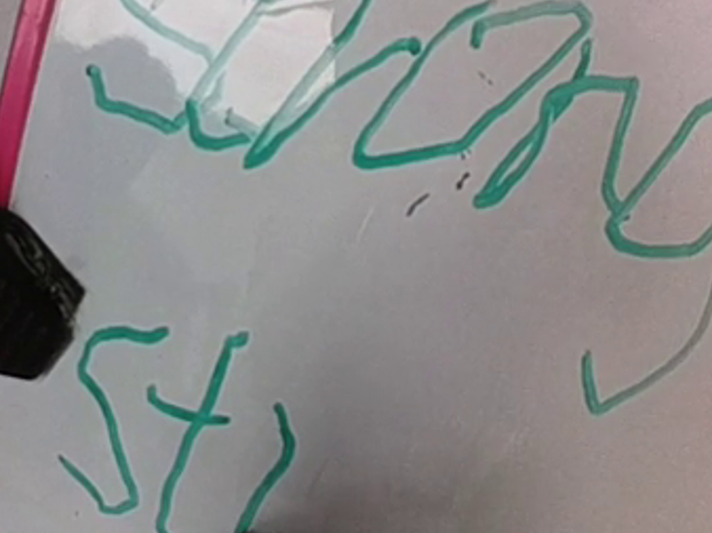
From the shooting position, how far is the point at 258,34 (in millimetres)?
111

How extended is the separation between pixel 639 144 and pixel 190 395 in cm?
9.0

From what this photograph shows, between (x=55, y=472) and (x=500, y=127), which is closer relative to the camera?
(x=500, y=127)

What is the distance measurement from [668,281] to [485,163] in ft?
0.13

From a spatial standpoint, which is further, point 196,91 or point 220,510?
point 220,510

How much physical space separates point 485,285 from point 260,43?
0.05 metres

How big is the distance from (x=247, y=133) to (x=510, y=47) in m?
0.04

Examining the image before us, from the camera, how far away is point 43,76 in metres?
0.11

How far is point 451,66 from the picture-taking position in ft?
0.36

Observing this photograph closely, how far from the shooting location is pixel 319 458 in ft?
0.43

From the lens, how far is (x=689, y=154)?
0.371 ft

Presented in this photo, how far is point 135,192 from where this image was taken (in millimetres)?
118

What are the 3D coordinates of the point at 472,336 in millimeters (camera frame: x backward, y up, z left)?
(-123, -12, -20)

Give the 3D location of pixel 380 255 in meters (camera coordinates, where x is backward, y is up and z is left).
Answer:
(-0.120, 0.002, -0.004)

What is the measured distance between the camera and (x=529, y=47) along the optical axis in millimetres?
110

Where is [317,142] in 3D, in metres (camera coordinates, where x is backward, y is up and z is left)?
(-0.115, 0.020, 0.006)

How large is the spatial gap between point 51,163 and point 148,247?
2.3 centimetres

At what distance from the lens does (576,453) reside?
12.8 cm

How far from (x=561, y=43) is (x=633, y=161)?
0.02 metres

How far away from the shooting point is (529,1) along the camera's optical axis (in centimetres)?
10.8
